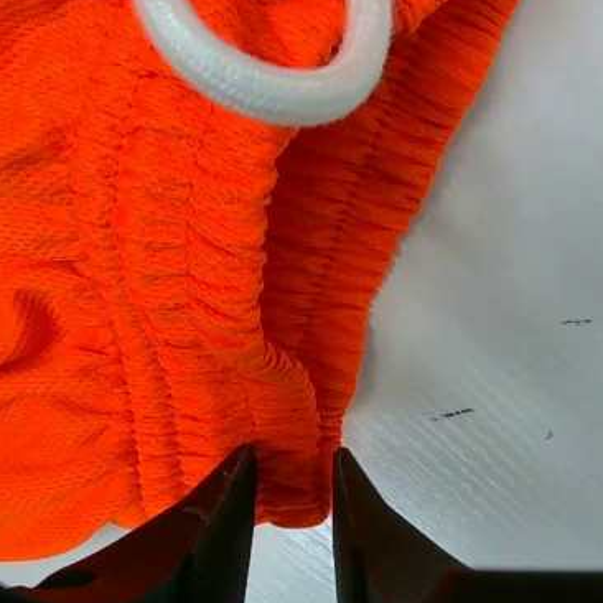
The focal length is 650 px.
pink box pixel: No pink box visible.
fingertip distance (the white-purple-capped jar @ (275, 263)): Can't see any white-purple-capped jar.
